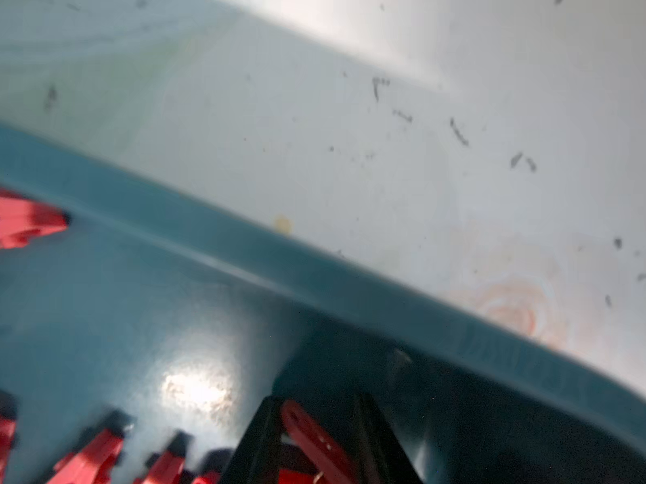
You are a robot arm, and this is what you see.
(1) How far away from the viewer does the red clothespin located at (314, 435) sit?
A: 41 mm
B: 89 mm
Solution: B
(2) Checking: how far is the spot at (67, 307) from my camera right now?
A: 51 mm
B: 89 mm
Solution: B
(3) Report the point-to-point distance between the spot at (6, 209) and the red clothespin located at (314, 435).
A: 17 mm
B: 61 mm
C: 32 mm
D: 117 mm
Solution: D
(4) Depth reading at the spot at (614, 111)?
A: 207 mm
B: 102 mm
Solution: B
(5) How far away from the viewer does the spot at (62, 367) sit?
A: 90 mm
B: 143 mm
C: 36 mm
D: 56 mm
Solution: A
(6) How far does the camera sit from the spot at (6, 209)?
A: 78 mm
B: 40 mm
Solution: A
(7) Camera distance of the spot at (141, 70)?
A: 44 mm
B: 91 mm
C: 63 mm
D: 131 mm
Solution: B
